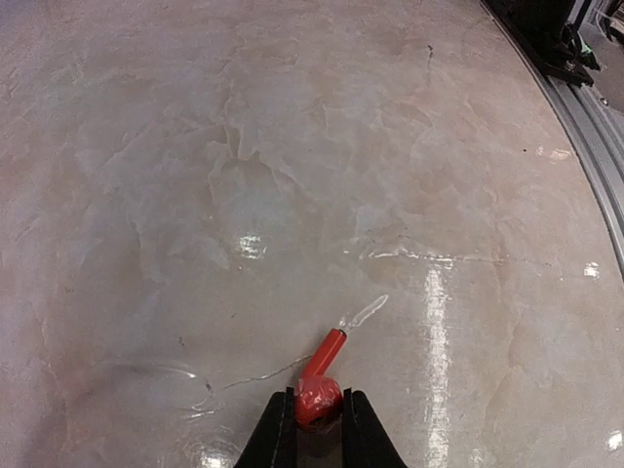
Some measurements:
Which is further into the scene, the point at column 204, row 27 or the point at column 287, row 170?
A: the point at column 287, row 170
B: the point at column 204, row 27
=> B
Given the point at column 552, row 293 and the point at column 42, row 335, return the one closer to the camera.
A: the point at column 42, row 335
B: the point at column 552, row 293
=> A
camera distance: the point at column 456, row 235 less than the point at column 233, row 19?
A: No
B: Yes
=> B
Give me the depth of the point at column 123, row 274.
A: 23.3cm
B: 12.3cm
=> B
